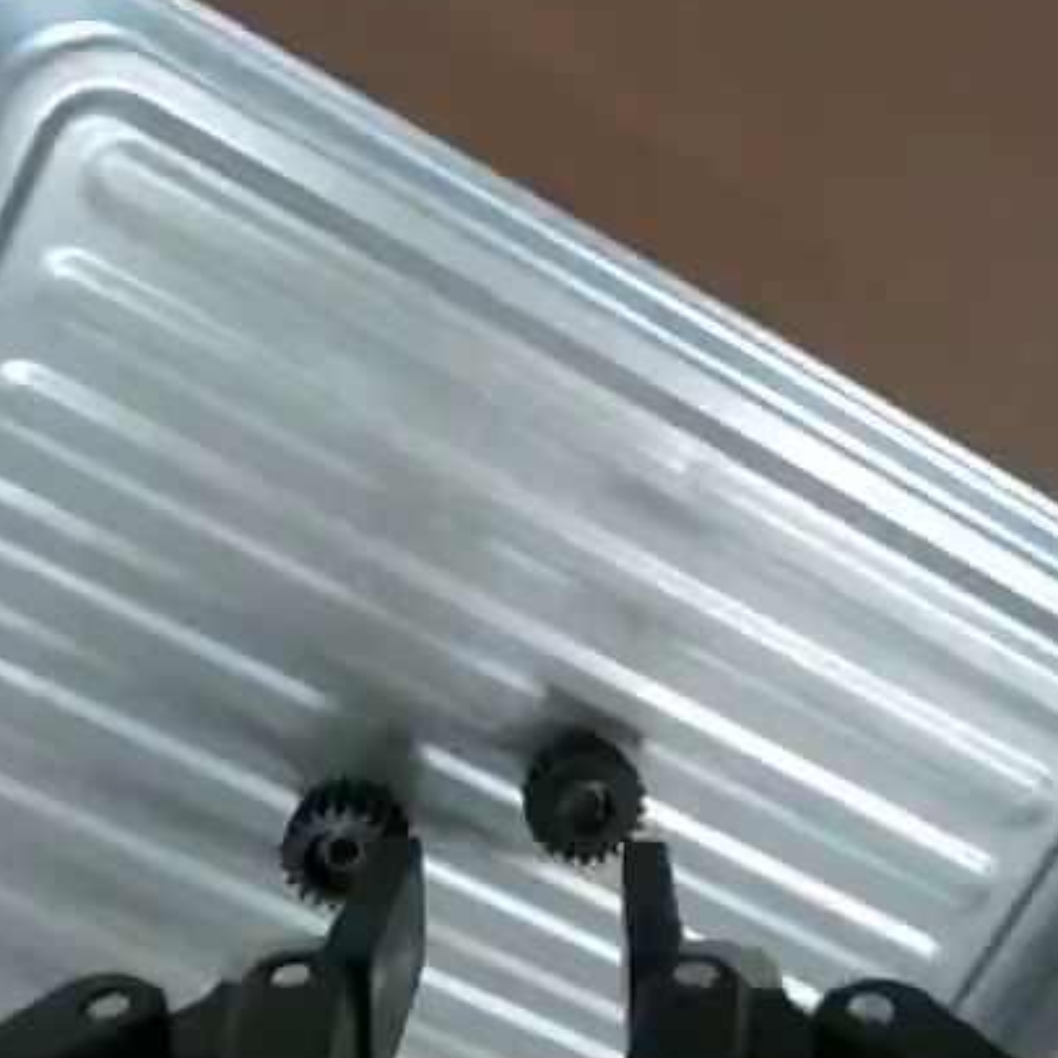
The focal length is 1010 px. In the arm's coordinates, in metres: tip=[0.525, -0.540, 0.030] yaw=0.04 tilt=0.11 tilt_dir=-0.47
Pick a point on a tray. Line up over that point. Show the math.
Tray: at (201, 432)
Where the gripper would land: (522, 832)
Error right in the image ≈ -0.052 m
Error up in the image ≈ 0.070 m
Image right, in the arm's axes = (cos(yaw), sin(yaw)) = (cos(0.04), sin(0.04)) = (0.999, 0.040)
Image up, in the arm's axes = (-sin(yaw), cos(yaw)) = (-0.040, 0.999)
Move = error right × image right + error up × image up = -0.052 × (0.999, 0.040) + 0.070 × (-0.040, 0.999) = (-0.055, 0.068) m
Target = tip + move = (0.525, -0.540) + (-0.055, 0.068) = (0.470, -0.472) m
Distance to move = √((-0.055)² + 0.068²) = 0.087 m
Already lined up (within 0.02 m)? 0.087 ≥ 0.02, so no
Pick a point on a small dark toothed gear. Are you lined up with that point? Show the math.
Small dark toothed gear: at (347, 812)
Where the gripper would land: (522, 832)
Error right in the image ≈ -0.030 m
Error up in the image ≈ 0.005 m
Image right, in the arm's axes = (cos(yaw), sin(yaw)) = (cos(0.04), sin(0.04)) = (0.999, 0.040)
Image up, in the arm's axes = (-sin(yaw), cos(yaw)) = (-0.040, 0.999)
Move = error right × image right + error up × image up = -0.030 × (0.999, 0.040) + 0.005 × (-0.040, 0.999) = (-0.030, 0.004) m
Target = tip + move = (0.525, -0.540) + (-0.030, 0.004) = (0.495, -0.536) m
Distance to move = √((-0.030)² + 0.004²) = 0.030 m
Lined up (within 0.02 m)? 0.030 ≥ 0.02, so no
